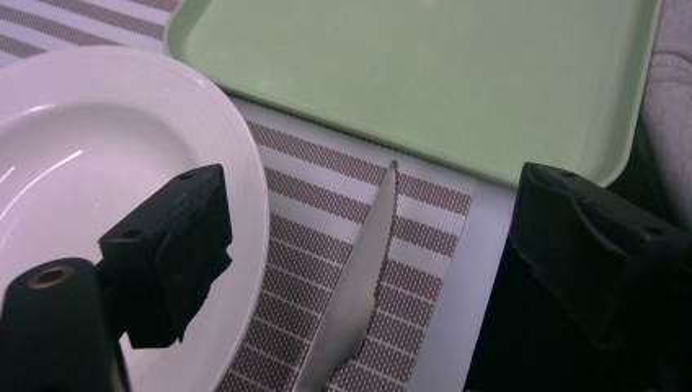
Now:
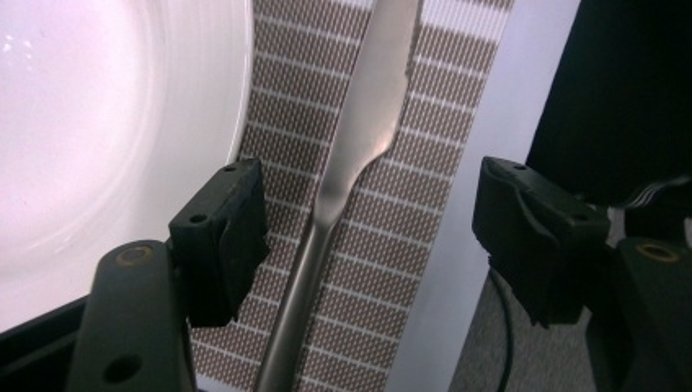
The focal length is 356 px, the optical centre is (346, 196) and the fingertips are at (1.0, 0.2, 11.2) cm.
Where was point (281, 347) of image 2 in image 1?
out of view
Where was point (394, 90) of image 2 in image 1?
[364, 305]
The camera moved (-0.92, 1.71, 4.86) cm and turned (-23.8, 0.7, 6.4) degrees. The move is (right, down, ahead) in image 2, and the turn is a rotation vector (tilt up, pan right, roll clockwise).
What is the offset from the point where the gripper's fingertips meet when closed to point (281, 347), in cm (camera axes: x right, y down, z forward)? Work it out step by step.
Same point in image 1: out of view, so can't triangulate
Depth by eye ≈ 13.7 cm
Right of the camera = (x - centre x) · depth / focal length = (281 - 346) · 13.7 / 356 = -2.5 cm
Down from the camera = (y - centre y) · depth / focal length = (347 - 196) · 13.7 / 356 = 5.8 cm
From the fingertips = (right, down, depth) - fingertips = (-2.5, 5.8, 13.7) - (1.0, 0.2, 11.2) = (-3.5, 5.6, 2.5) cm
Would closing now pinch that exact spot? no
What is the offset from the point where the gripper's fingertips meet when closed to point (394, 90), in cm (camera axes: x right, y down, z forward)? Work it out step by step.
Same point in image 1: (364, 305)
Lens distortion: small
Without the rotation = (364, 305) rotated by (23.8, -0.7, -6.4) degrees = (362, 152)
Parallax in y = 152 - 90 = 62 px
Pixels from centre = 152 - 196 = -44 px
Depth = (focal length · move down - pixels from centre · move ahead) / parallax = (356 · 1.71 - (-44) · 4.86) / 62 = (608.76 - (-213.84)) / 62 = 822.6 / 62 = 13.3 cm
Right of the camera = (x - centre x) · depth / focal length = (394 - 346) · 13.3 / 356 = 1.8 cm
Down from the camera = (y - centre y) · depth / focal length = (90 - 196) · 13.3 / 356 = -4.0 cm
From the fingertips = (right, down, depth) - fingertips = (1.8, -4.0, 13.3) - (1.0, 0.2, 11.2) = (0.8, -4.2, 2.1) cm
Would closing now pinch that exact spot? no
